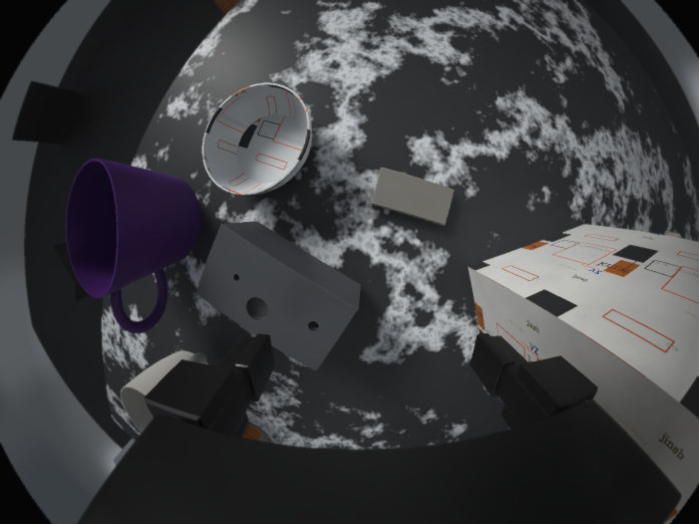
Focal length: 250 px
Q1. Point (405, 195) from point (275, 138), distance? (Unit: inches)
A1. 4.2 inches.

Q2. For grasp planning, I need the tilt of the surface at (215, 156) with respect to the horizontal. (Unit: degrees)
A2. 79 degrees.

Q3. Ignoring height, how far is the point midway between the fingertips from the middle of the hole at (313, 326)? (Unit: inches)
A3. 1.4 inches.

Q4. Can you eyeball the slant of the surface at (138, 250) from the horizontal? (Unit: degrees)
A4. 86 degrees.

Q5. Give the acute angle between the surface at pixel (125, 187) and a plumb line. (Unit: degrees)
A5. 3 degrees.

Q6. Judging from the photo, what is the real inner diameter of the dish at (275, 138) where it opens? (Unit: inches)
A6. 3.0 inches.

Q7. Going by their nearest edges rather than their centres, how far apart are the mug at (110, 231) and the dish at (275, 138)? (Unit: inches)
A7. 1.4 inches.

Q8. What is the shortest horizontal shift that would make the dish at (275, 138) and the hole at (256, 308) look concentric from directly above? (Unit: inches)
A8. 4.3 inches.

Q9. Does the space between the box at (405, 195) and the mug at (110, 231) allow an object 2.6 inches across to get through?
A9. Yes.

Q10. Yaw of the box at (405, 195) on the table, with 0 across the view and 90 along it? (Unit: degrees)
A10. 14 degrees.

